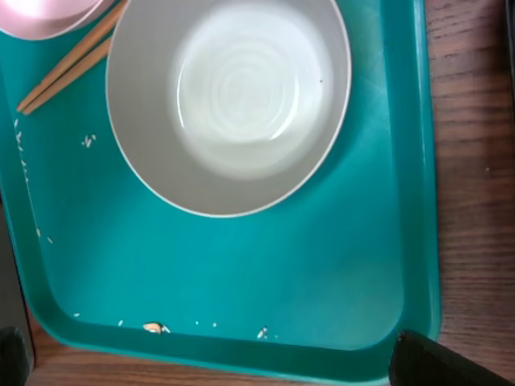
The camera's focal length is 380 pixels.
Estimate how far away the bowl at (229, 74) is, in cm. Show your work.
Real span ≈ 12.4 cm
Edge pixels: (108, 108), (345, 108)
Span in pixels = 345 − 108 = 237 px
Distance from the camera = focal length × real span ÷ span in pixels = 380 × 12.4 ÷ 237 = 19.9 cm
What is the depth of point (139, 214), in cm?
26.5
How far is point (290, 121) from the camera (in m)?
0.203
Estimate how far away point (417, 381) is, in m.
0.083
